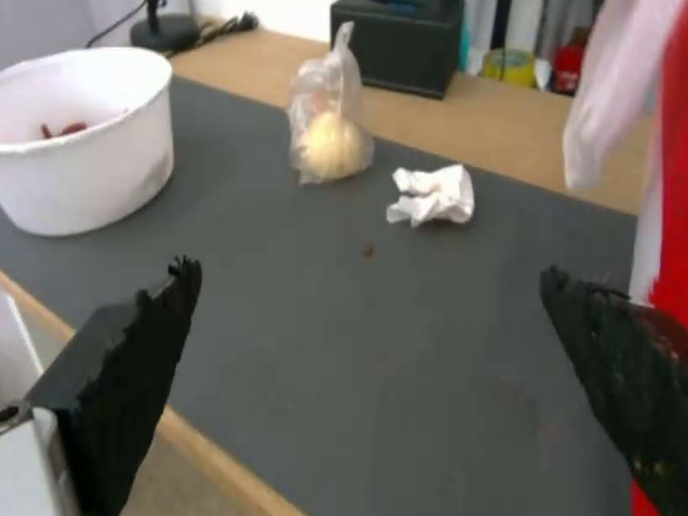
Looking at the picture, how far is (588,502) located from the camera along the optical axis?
261mm

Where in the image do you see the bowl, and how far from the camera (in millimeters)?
[67,141], 377 millimeters

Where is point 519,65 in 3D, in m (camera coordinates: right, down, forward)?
(0.418, -0.343, 0.986)

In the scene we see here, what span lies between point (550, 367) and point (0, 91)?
2.092ft

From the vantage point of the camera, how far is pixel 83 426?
0.233ft

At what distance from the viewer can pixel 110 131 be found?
1.320 ft

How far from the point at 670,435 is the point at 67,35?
4.892ft

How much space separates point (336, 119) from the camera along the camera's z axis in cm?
47.8

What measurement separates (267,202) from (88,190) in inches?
7.26

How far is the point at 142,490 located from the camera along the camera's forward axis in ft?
3.480

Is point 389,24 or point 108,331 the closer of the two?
point 108,331

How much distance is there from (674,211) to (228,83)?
69.5 cm

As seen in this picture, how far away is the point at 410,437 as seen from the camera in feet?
0.957

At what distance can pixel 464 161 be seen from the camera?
0.547 metres

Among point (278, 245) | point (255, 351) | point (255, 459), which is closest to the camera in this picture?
point (255, 459)

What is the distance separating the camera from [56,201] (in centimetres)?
40.8

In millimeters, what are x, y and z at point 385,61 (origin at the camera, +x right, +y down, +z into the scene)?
(70, -249, 699)

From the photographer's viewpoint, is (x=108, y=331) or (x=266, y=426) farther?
(x=266, y=426)
